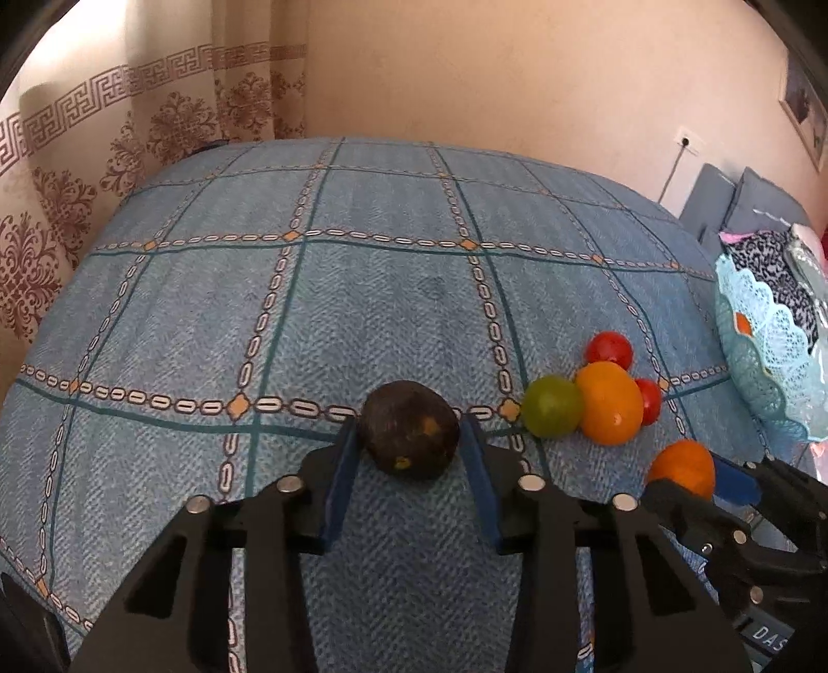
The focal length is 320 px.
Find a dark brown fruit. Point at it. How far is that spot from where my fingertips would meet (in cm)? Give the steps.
Where the fingertips would meet: at (410, 424), depth ≈ 13.1 cm
Dark brown fruit: at (409, 430), depth ≈ 10.3 cm
Forward = object depth - fingertip depth = 10.3 - 13.1 = -2.8 cm
Right of the fingertips ≈ 0.0 cm
Down from the fingertips ≈ -0.5 cm
Total distance = √(forward² + right² + down²) = √((-2.8)² + 0.0² + (-0.5)²) = 2.8 cm
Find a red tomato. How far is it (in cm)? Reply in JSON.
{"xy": [608, 347], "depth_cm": 15.2}
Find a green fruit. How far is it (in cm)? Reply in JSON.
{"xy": [553, 400], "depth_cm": 12.5}
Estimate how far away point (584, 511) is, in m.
0.07
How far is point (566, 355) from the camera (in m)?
0.17
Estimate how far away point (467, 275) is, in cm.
20.1
